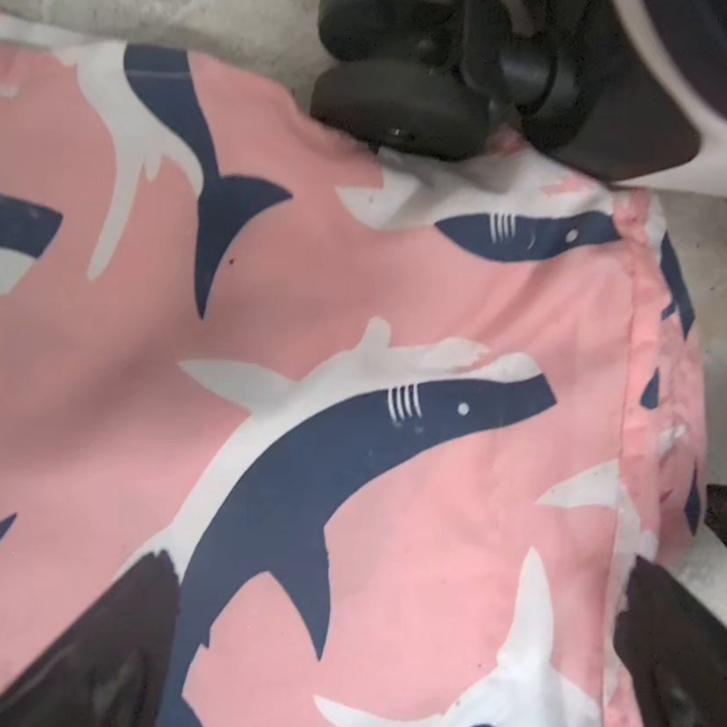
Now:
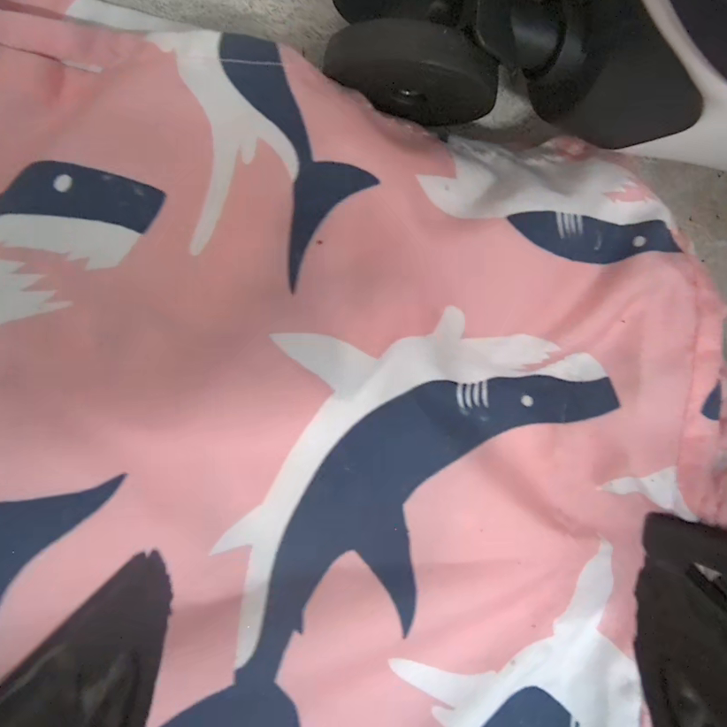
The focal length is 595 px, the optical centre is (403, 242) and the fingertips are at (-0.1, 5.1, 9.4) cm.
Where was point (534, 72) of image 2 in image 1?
[527, 108]
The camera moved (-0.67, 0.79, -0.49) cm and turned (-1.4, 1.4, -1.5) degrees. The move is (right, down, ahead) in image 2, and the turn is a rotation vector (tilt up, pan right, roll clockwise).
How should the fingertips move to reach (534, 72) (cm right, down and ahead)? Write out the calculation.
In image 1: (527, 108)
Lens distortion: small, but non-square pixels can throw off triangulation
Depth: about 19.2 cm
Right of the camera: about 4.3 cm
Down from the camera: about -5.1 cm
Offset = (right, down, depth) - fingertips = (4.3, -5.1, 19.2) - (-0.1, 5.1, 9.4) = (4.4, -10.2, 9.8) cm
Between the fingers? no
